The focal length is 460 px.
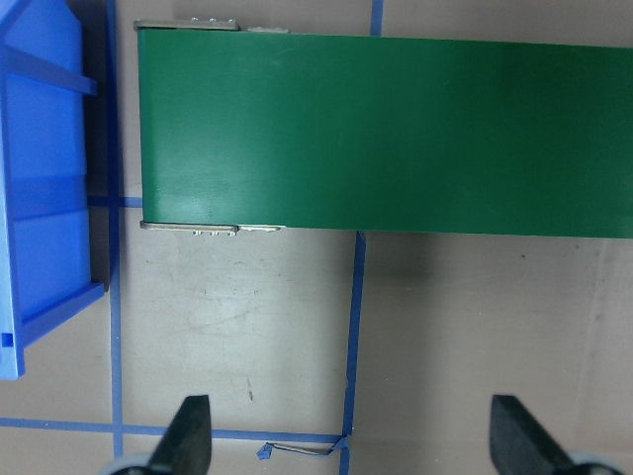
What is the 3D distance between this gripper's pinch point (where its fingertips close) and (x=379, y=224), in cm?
22.7

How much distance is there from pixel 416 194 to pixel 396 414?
0.242 meters

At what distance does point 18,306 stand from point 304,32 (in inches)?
12.58

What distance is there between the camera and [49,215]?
367 millimetres

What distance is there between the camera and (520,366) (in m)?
0.469

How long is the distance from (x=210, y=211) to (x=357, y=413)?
0.262 metres

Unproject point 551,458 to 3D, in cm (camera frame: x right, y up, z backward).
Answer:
(5.6, -5.3, -11.0)

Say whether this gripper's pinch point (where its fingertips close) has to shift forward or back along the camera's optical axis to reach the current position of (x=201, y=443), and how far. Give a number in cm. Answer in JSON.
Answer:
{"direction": "back", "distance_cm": 2.7}

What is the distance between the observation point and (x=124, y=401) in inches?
18.62

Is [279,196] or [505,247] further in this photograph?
[505,247]

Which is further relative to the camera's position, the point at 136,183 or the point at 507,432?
the point at 136,183

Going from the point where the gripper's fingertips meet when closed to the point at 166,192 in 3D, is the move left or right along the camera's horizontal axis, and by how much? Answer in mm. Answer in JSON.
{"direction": "left", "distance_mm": 135}

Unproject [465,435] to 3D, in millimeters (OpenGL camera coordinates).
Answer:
(154, -206, -481)

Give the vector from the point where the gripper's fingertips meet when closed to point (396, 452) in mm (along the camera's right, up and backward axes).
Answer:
(69, -168, -324)

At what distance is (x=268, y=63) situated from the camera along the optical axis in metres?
0.354

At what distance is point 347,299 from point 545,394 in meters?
0.230

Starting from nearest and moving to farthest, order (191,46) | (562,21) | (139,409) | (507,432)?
(507,432), (191,46), (562,21), (139,409)

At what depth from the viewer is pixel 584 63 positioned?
356 mm

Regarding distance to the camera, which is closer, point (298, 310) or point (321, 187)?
point (321, 187)

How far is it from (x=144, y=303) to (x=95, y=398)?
117mm

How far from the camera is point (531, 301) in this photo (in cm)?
45.8

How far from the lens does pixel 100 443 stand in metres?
0.480

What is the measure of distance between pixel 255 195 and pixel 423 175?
136 millimetres

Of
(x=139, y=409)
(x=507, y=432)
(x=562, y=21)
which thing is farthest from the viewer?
(x=139, y=409)

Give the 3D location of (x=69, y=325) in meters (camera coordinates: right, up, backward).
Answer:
(-0.250, -0.086, -0.459)

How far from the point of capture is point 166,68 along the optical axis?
0.354 metres

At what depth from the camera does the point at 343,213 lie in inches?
14.66
